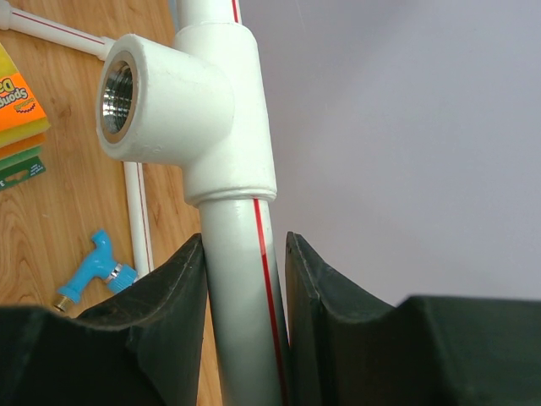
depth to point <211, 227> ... 118 millimeters
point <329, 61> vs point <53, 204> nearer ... point <53, 204>
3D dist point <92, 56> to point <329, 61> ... 351 millimeters
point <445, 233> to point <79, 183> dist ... 484 millimeters
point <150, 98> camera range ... 95 millimeters
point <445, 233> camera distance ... 481 millimeters
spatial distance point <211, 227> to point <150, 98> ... 45 millimeters
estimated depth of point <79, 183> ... 466 millimeters
